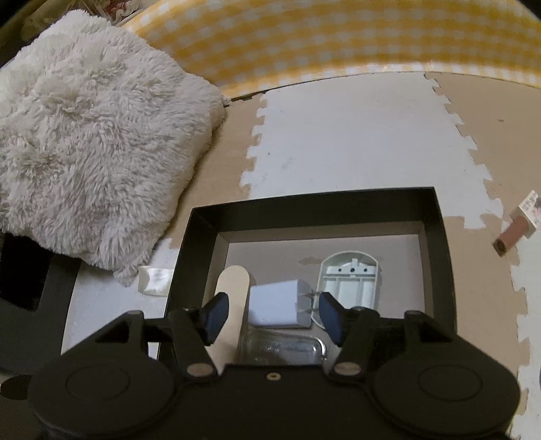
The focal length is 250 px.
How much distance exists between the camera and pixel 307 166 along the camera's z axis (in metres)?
0.28

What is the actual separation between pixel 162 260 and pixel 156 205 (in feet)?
0.22

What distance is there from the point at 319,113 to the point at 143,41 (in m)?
0.30

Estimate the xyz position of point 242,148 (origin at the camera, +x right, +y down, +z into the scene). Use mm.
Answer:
(-48, -122, 339)

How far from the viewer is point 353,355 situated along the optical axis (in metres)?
0.06

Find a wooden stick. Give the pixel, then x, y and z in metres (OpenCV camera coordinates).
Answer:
(233, 281), at (-0.039, 0.043, 0.226)

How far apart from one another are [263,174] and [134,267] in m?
0.20

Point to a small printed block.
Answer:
(527, 210)

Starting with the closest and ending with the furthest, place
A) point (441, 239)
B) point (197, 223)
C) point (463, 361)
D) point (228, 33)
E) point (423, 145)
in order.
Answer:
point (463, 361), point (441, 239), point (197, 223), point (423, 145), point (228, 33)

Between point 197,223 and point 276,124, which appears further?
point 276,124

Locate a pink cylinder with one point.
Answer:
(511, 235)

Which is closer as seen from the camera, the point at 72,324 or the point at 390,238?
the point at 390,238

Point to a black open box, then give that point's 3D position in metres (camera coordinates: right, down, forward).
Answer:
[304,200], at (0.021, -0.025, 0.184)

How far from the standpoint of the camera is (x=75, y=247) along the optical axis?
0.22 meters

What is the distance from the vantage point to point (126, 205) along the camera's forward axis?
249 millimetres

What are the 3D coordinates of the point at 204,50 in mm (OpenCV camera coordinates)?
(-117, -301, 320)

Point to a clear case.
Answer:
(281, 345)

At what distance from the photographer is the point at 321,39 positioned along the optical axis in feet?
0.97

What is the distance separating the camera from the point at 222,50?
32.2cm

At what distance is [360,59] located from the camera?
32.5 cm

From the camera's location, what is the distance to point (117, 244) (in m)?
0.26

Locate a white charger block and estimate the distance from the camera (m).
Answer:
[277,303], 0.193 m

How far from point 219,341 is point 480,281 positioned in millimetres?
237
